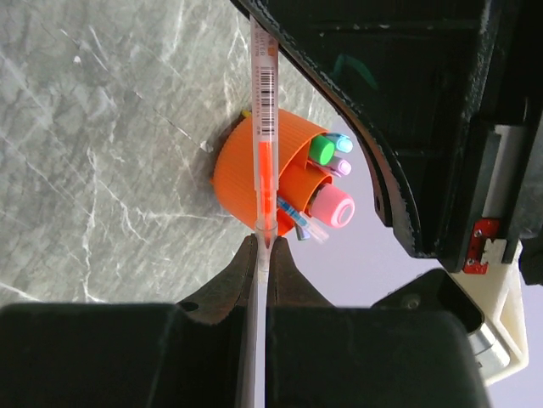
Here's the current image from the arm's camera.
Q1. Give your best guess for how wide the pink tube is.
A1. 5.0 centimeters

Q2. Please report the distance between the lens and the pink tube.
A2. 36.8 centimeters

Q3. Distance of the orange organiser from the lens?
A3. 36.2 centimeters

